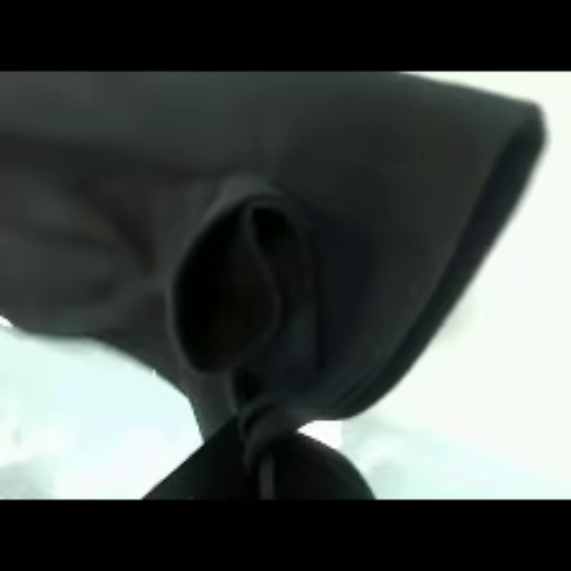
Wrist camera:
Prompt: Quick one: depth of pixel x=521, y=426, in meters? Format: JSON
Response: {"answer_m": 0.237}

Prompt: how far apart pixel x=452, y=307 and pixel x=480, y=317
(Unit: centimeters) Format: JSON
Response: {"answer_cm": 1.1}

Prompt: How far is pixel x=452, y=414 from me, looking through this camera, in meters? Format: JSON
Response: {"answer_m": 0.253}

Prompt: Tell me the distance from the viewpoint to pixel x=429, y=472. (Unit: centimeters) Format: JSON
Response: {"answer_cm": 27.0}

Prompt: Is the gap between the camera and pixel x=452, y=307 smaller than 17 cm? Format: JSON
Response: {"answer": false}

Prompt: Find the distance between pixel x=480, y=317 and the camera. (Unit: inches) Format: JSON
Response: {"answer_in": 9.1}

